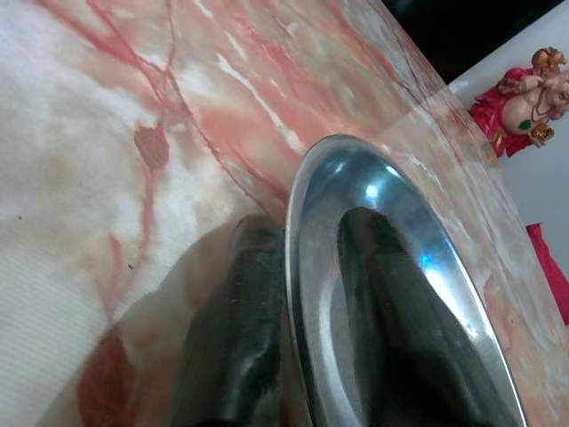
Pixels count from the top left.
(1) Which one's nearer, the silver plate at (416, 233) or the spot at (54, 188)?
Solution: the spot at (54, 188)
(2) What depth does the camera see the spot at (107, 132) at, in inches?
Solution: 4.8 inches
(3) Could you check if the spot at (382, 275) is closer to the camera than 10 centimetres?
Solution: yes
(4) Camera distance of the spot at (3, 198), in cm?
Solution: 8.9 centimetres
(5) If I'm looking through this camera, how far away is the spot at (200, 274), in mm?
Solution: 118 millimetres
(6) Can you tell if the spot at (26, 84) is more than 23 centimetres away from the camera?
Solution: no
